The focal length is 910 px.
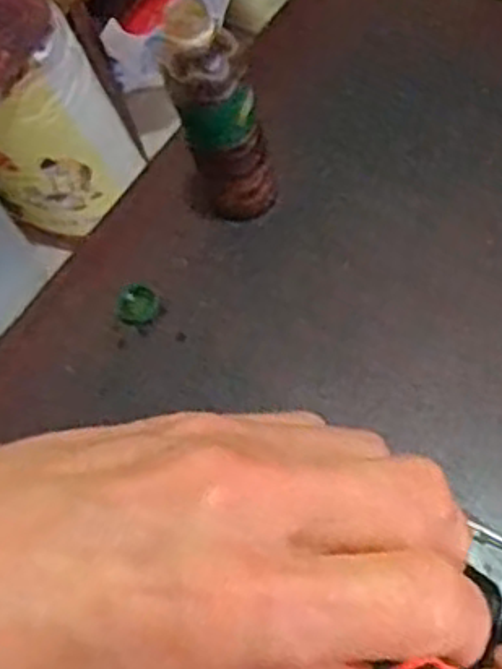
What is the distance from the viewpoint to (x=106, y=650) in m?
0.197

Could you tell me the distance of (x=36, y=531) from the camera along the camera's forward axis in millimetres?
210

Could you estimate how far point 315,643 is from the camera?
0.195 metres

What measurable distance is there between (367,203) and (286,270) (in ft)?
0.301

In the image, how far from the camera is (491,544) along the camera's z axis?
62.4cm

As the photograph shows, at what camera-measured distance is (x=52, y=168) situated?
1430 millimetres

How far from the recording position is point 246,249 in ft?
2.510

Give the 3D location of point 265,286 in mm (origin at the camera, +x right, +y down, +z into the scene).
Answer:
(13, -40, 754)

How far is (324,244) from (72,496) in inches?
22.22

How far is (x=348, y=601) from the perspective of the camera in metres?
0.197

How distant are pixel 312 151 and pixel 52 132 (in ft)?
2.242

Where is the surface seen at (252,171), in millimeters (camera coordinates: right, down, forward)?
(2, -131, 728)

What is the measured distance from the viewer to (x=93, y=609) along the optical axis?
199 millimetres

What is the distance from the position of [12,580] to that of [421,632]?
3.50 inches

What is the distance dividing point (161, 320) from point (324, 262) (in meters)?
0.140

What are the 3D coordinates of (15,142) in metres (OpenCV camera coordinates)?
(-0.334, -0.278, 1.351)

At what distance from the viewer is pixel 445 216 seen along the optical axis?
75.3cm

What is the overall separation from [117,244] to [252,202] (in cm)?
11.9
